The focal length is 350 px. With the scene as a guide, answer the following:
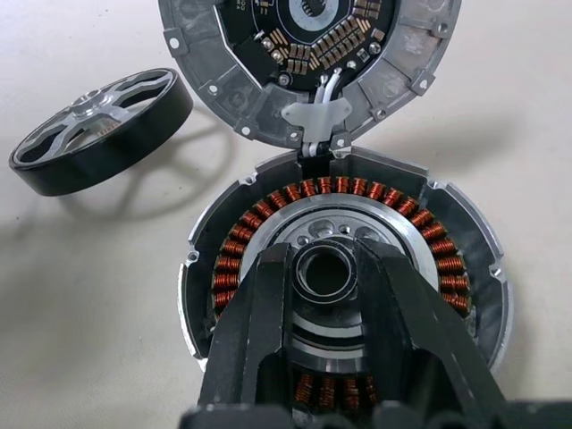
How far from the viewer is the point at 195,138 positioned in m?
0.198

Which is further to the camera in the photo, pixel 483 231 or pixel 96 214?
pixel 96 214

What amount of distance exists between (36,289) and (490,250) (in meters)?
0.174

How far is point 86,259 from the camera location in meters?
0.156

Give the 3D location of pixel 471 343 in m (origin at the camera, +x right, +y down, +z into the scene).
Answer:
(0.034, 0.024, 0.063)

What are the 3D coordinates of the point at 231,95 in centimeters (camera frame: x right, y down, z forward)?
(-1.6, -3.9, 11.6)

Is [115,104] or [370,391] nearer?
[370,391]

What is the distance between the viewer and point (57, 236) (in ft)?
0.546

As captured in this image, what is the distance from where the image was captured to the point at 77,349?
0.435ft

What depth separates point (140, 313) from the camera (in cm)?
13.8

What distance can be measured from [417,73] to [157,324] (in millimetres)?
131

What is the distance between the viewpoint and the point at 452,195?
11.2 cm

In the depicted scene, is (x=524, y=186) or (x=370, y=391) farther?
(x=524, y=186)

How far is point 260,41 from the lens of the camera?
112 millimetres

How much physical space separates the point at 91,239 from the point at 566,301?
191 millimetres

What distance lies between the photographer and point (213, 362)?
61mm

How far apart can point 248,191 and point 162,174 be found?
0.253 feet
